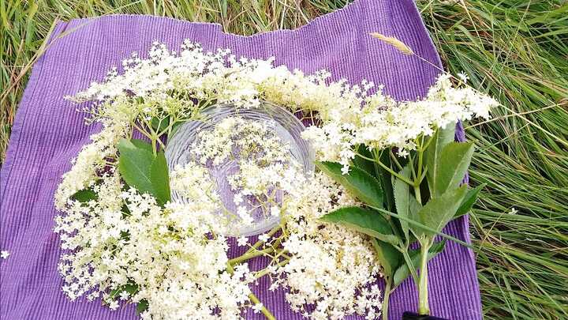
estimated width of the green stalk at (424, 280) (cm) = 0.7
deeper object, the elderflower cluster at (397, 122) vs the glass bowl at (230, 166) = glass bowl
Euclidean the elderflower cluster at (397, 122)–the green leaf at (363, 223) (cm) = 11.0
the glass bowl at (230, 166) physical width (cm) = 16.4
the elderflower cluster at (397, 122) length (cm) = 18.1
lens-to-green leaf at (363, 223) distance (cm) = 70.7
